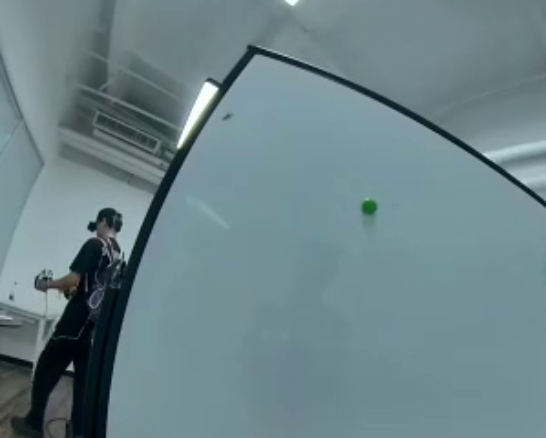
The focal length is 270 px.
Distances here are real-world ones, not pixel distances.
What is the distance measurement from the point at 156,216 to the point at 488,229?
71.7cm

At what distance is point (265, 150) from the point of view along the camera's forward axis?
592 mm

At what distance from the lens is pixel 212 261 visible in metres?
0.502

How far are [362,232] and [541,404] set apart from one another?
67.3 cm

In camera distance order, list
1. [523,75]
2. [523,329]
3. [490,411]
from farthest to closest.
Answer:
[523,75] > [523,329] > [490,411]

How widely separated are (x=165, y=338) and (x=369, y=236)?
0.407m

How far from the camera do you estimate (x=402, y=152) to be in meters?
0.616

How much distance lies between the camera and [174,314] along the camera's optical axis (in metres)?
0.467

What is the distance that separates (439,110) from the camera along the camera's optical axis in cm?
214.9

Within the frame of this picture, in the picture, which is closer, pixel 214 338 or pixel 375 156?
pixel 214 338

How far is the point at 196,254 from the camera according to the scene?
0.508 meters

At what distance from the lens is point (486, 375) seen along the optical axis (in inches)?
15.96

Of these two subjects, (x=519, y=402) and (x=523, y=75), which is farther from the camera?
(x=523, y=75)

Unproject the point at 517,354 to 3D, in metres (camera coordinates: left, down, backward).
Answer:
(-0.568, 0.297, -0.421)

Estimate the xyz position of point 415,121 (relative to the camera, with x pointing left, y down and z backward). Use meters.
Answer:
(-0.329, -0.269, -0.661)

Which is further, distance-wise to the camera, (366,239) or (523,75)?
(523,75)

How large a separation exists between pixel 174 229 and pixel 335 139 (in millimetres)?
357

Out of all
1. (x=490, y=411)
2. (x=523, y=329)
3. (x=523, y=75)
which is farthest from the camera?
(x=523, y=75)

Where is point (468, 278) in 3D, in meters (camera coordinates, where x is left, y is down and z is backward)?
(-0.421, 0.108, -0.498)

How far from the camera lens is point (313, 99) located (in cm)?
65.5

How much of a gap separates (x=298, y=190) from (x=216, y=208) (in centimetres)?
15.2

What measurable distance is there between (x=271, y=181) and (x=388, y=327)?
0.355 m

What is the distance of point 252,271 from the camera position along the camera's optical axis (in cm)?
49.6
